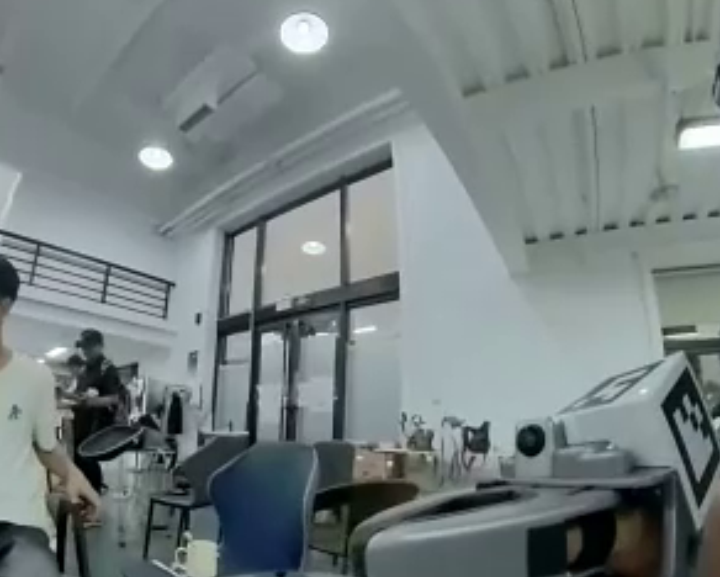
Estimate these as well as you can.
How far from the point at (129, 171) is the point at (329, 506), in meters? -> 7.15
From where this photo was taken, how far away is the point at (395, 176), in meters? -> 4.84
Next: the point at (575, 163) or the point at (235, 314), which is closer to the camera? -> point at (575, 163)
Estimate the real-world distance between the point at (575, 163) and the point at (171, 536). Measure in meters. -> 3.98
